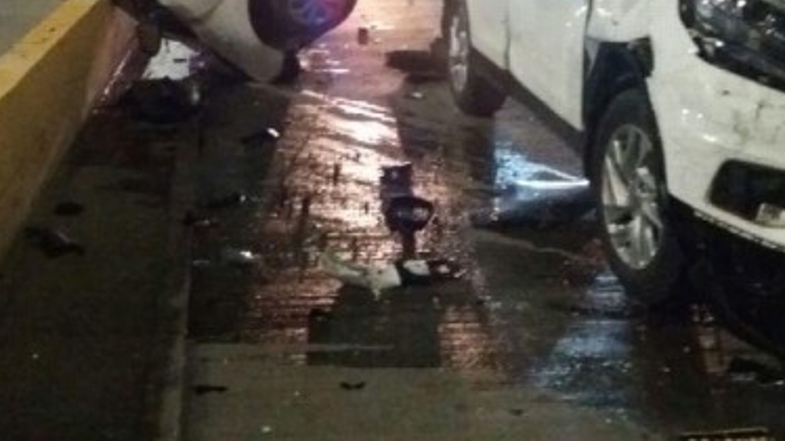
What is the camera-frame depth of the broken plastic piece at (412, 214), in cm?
661.3
